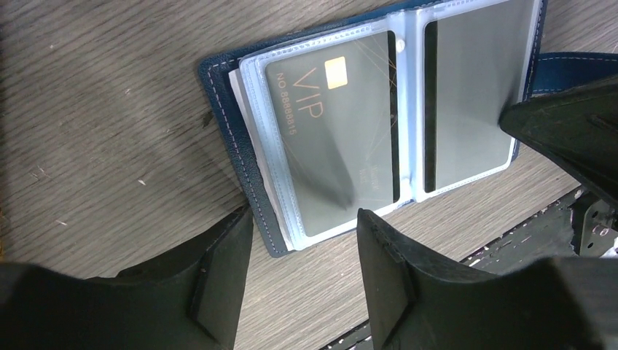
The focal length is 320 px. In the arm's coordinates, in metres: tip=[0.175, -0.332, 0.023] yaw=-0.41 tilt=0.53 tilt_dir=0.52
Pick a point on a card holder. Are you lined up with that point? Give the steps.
Card holder: at (215, 67)
Going straight down, the gripper lands at: (302, 214)
Offset right in the image ≈ -0.031 m
Offset up in the image ≈ 0.067 m
Image right, in the arm's axes = (cos(yaw), sin(yaw)) = (cos(-0.41), sin(-0.41)) = (0.917, -0.399)
Image up, in the arm's axes = (-sin(yaw), cos(yaw)) = (0.399, 0.917)
Move = offset right * image right + offset up * image up = -0.031 * (0.917, -0.399) + 0.067 * (0.399, 0.917) = (-0.002, 0.074) m
Goal = tip + move = (0.175, -0.332) + (-0.002, 0.074) = (0.173, -0.258) m
Distance to move = sqrt((-0.002)^2 + 0.074^2) = 0.074 m
Lined up (within 0.02 m)? 0.074 >= 0.02, so no
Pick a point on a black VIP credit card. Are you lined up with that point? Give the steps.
Black VIP credit card: at (333, 83)
Going straight down, the gripper lands at: (302, 214)
Offset right in the image ≈ 0.013 m
Offset up in the image ≈ 0.060 m
Image right, in the arm's axes = (cos(yaw), sin(yaw)) = (cos(-0.41), sin(-0.41)) = (0.917, -0.399)
Image up, in the arm's axes = (-sin(yaw), cos(yaw)) = (0.399, 0.917)
Move = offset right * image right + offset up * image up = 0.013 * (0.917, -0.399) + 0.060 * (0.399, 0.917) = (0.036, 0.050) m
Goal = tip + move = (0.175, -0.332) + (0.036, 0.050) = (0.211, -0.282) m
Distance to move = sqrt(0.036^2 + 0.050^2) = 0.062 m
Lined up (within 0.02 m)? 0.062 >= 0.02, so no
